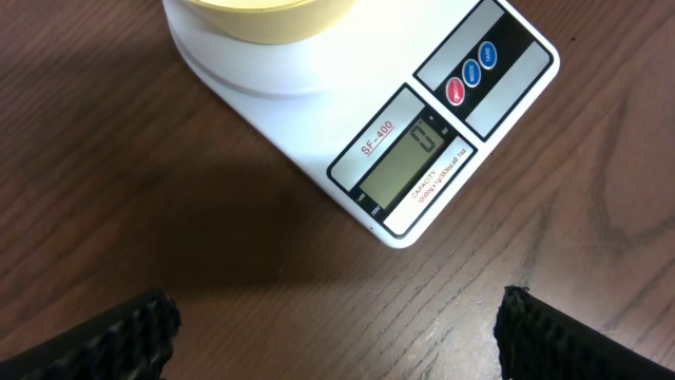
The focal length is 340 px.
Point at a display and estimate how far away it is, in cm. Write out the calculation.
Position in the image: (416, 149)
Opposite edges: (372, 199), (434, 130)
Apparent size = sqrt((434 - 372)**2 + (199 - 130)**2) = 93 px
True size ~ 5.2 cm
Depth = focal length * true size / apparent size = 340 * 5.2 / 93 = 19.0 cm
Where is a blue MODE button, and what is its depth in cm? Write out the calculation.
Position in the image: (488, 51)
Opposite edges: (488, 41), (488, 69)
Apparent size = 69 - 41 = 28 px
True size ~ 1.6 cm
Depth = focal length * true size / apparent size = 340 * 1.6 / 28 = 19.4 cm
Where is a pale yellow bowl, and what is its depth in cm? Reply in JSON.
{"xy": [264, 21], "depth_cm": 13.8}
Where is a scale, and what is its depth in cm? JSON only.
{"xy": [387, 100], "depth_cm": 18.8}
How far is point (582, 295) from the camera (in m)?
0.20
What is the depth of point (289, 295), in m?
0.20
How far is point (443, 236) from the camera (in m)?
0.20
